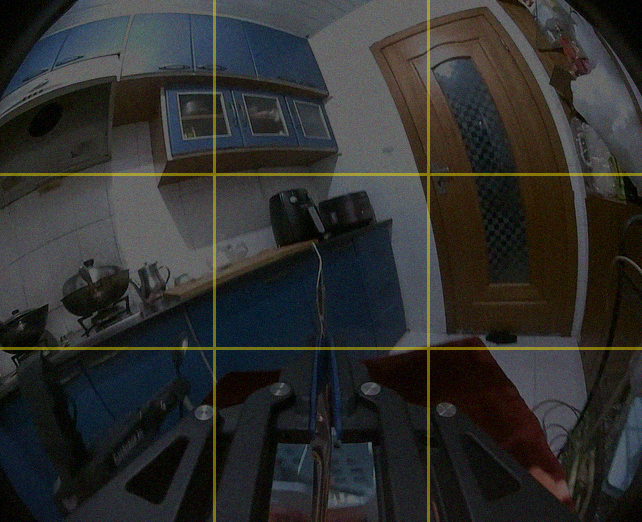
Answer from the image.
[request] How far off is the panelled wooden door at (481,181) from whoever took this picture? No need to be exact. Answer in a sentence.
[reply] The depth at the panelled wooden door at (481,181) is 101 cm.
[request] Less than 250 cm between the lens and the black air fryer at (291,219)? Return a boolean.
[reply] true
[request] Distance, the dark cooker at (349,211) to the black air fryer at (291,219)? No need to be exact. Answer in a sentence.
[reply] The dark cooker at (349,211) and the black air fryer at (291,219) are 35 cm apart.
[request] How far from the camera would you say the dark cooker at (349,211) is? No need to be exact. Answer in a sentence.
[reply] By my estimate, the dark cooker at (349,211) is 134 cm from the camera.
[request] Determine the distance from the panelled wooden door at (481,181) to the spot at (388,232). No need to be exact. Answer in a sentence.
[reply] In the real scene, the panelled wooden door at (481,181) and the spot at (388,232) are separated by 67 cm, point to point.
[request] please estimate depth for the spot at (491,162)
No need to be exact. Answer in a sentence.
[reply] The spot at (491,162) appears at a camera distance of 93 cm.
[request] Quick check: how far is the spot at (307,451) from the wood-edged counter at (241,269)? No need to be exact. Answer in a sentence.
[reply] The actual distance between the spot at (307,451) and the wood-edged counter at (241,269) is close to 66 cm.
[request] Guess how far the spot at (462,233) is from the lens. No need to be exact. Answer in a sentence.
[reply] By my estimate, the spot at (462,233) is 118 cm from the camera.
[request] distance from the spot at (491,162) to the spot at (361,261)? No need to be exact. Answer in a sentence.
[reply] distance from the spot at (491,162) to the spot at (361,261) is roughly 90 cm
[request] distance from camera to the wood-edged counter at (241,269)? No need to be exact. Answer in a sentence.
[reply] The wood-edged counter at (241,269) is at a depth of 77 cm.
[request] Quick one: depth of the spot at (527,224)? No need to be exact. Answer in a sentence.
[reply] In this image, the depth of the spot at (527,224) is roughly 91 cm.
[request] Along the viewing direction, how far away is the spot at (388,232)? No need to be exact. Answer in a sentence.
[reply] In this image, the depth of the spot at (388,232) is roughly 148 cm.
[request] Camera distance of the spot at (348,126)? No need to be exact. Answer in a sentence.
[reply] The distance between the lens and the spot at (348,126) is 138 cm.
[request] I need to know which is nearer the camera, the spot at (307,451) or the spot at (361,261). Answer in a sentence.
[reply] Between the spot at (307,451) and the spot at (361,261), the one that comes first in depth is the spot at (307,451).
